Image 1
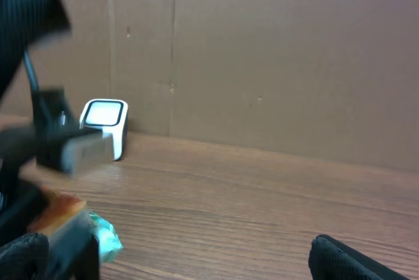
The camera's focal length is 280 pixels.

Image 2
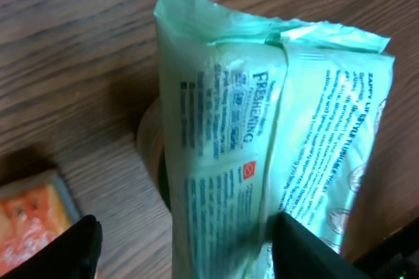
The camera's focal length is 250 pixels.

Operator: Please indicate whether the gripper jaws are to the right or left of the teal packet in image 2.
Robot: Left
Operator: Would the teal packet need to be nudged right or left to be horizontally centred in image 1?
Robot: Right
